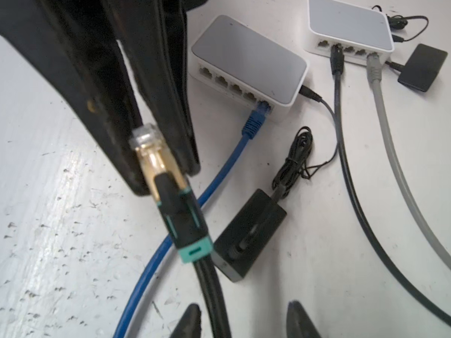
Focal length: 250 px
Question: If the switch at x=249, y=61 drifted to the right in the image, would it gain clearance from the plug at x=155, y=166?
Options: no | yes
Answer: yes

Question: Suppose the frame gets spun around a half turn. Would the switch at x=249, y=61 then be to the right or left of the plug at x=155, y=166?
Options: right | left
Answer: left

Question: Going from the top of the image toward the bottom, which do you get to later: the plug at x=155, y=166 or the switch at x=249, y=61?
Options: the switch | the plug
Answer: the plug

